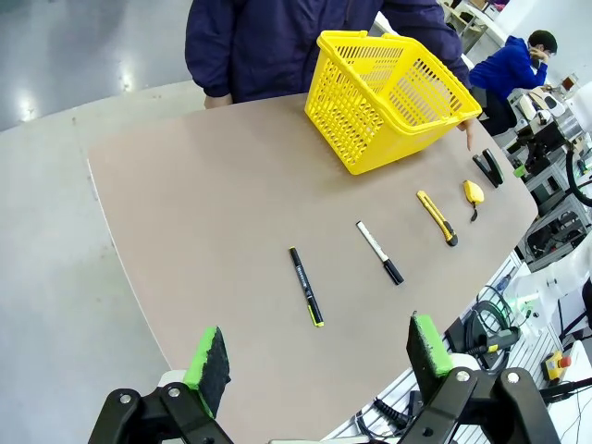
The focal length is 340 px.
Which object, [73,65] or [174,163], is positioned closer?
[174,163]

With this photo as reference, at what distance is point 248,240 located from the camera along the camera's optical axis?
52.2 centimetres

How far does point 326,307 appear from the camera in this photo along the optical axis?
51.6 centimetres

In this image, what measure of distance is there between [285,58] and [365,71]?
7.44 inches

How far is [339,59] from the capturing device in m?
0.520

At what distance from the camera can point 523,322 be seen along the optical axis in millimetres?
850

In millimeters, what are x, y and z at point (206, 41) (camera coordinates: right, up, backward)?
(-203, 427, -681)

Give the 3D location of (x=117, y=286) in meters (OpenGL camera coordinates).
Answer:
(-0.722, -0.251, -1.230)

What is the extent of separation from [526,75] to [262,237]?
239.2 centimetres

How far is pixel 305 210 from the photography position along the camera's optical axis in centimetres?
58.9

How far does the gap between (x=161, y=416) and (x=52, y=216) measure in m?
1.543

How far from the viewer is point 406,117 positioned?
80.8cm

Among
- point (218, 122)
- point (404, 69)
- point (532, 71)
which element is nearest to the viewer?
point (218, 122)

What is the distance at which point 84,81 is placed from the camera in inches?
62.88

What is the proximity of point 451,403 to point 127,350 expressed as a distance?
52.77 inches

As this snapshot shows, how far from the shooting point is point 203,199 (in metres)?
0.527

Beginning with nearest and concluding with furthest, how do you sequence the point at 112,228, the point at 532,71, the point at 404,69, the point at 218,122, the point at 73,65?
the point at 112,228 < the point at 218,122 < the point at 404,69 < the point at 73,65 < the point at 532,71

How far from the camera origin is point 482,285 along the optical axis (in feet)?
2.205

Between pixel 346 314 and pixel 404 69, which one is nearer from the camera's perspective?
pixel 346 314

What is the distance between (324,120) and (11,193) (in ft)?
4.890

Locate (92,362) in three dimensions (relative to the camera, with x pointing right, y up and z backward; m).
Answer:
(-0.778, -0.530, -1.058)

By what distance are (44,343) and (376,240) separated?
1.278 metres
